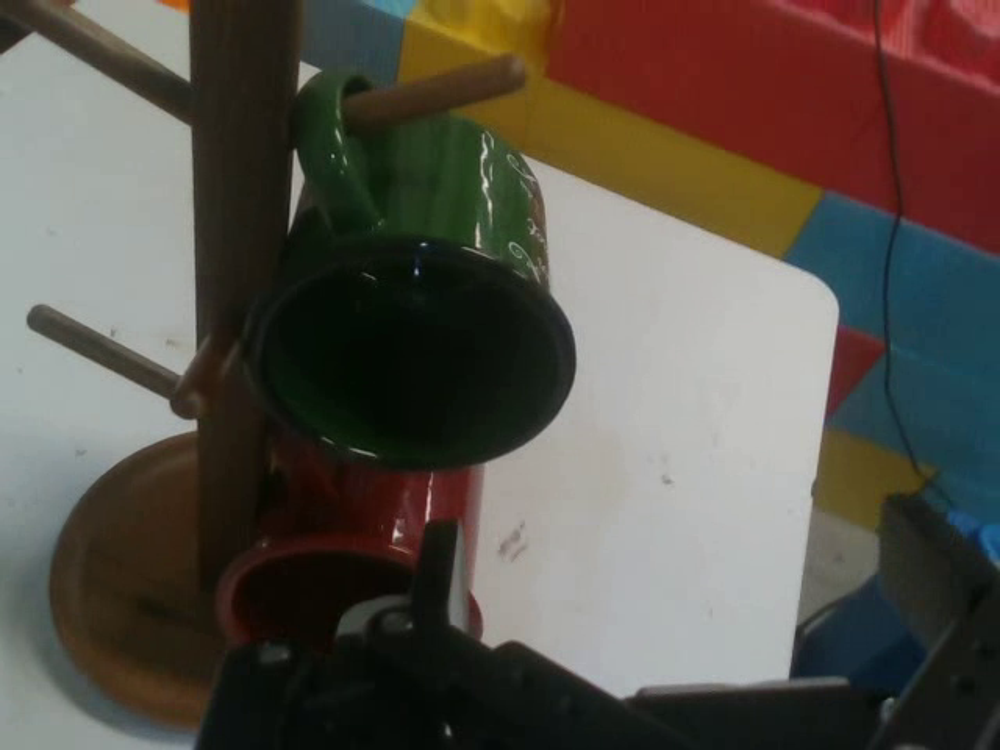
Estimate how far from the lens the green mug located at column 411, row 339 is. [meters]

Approximately 0.320 m.

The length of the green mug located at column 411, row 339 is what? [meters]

It's about 0.104 m long.

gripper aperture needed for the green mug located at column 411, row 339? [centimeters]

7.4 cm

